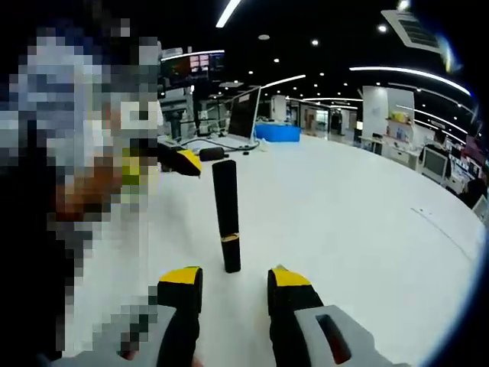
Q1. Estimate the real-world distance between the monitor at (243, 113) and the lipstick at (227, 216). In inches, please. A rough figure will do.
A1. roughly 28 inches

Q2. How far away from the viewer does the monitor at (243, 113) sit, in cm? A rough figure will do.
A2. roughly 71 centimeters

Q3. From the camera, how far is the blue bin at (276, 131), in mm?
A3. roughly 819 millimeters

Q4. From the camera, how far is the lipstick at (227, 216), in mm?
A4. roughly 115 millimeters

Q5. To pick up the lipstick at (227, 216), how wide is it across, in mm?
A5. roughly 15 millimeters

